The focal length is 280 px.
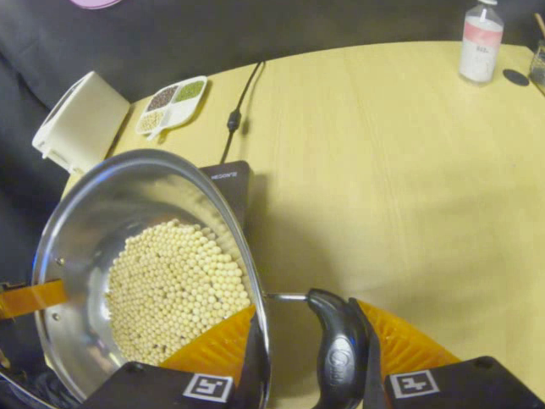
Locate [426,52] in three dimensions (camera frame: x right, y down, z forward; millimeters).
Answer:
(300, -348, 398)

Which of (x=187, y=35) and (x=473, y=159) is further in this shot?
(x=187, y=35)

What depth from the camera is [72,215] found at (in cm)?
21.5

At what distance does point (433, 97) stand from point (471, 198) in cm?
20.4

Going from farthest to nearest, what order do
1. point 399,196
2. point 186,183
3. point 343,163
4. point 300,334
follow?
point 343,163 > point 399,196 > point 300,334 > point 186,183

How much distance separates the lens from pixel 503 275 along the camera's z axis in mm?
206

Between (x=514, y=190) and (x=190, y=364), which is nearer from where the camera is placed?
(x=190, y=364)

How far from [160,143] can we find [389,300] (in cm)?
46.4

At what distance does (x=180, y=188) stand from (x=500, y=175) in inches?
14.33

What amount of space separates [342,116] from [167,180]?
0.289 metres

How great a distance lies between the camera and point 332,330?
0.342 feet

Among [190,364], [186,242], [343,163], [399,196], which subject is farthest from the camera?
[343,163]

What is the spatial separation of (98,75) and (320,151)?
20.44 inches

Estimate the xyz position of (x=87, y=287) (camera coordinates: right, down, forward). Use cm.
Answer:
(-20.2, 10.1, 23.0)

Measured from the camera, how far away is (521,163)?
248 millimetres

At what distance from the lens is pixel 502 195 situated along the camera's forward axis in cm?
24.5

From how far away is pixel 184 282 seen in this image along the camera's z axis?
8.21 inches

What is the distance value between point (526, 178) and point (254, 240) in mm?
374

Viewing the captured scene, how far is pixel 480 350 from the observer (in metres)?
0.178

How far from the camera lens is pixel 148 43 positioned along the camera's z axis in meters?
0.434

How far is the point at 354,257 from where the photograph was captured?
0.280 metres

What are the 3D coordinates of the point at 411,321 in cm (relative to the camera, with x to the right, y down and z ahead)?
(13.6, 13.7, 22.6)

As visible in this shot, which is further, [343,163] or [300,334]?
[343,163]
